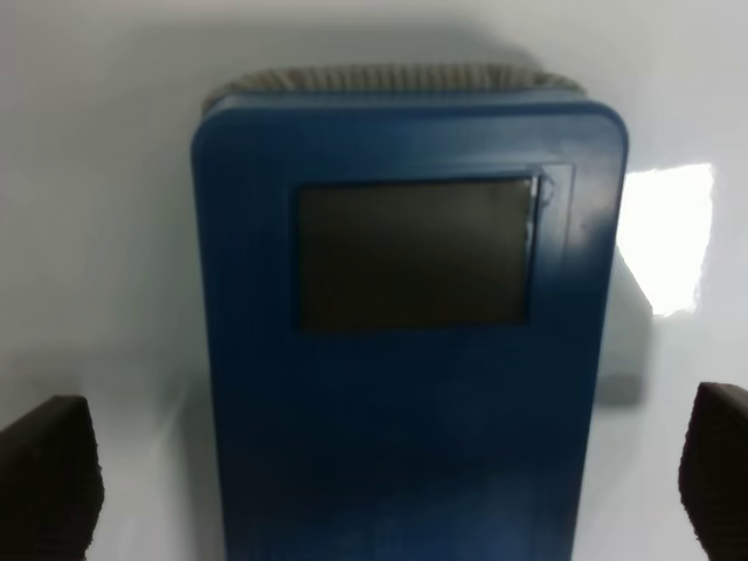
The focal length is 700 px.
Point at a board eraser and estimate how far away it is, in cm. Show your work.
Position in the image: (409, 339)
Endpoints: (206, 312), (604, 312)
Span in the image = 604 - 206 = 398 px
Real span ≈ 5.4 cm
Depth = focal length · real span / span in the image = 700 · 5.4 / 398 = 9.5 cm
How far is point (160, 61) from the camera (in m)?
0.099
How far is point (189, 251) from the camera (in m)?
0.109
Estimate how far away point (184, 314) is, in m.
0.113
